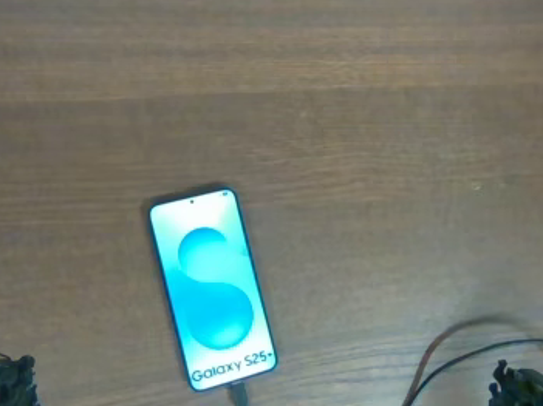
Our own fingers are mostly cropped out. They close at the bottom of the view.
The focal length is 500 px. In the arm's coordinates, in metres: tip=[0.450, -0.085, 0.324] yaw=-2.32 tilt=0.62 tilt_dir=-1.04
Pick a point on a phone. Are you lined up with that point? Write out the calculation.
Phone: pixel (197, 221)
Where the gripper would land if lowered vertically: (191, 309)
Gap right in the picture ≈ 0.002 m
Gap up in the picture ≈ 0.073 m
Picture right, in the arm's axes = (cos(yaw), sin(yaw)) = (cos(-2.32), sin(-2.32)) = (-0.681, -0.732)
Picture up, in the arm's axes = (-sin(yaw), cos(yaw)) = (0.732, -0.681)
Move = gap right × picture right + gap up × picture up = 0.002 × (-0.681, -0.732) + 0.073 × (0.732, -0.681) = (0.052, -0.051) m
New position = tip + move = (0.450, -0.085) + (0.052, -0.051) = (0.502, -0.136) m
Length of the move = √(0.052² + (-0.051)²) = 0.073 m
Lined up (within 0.02 m)? 0.073 ≥ 0.02, so no
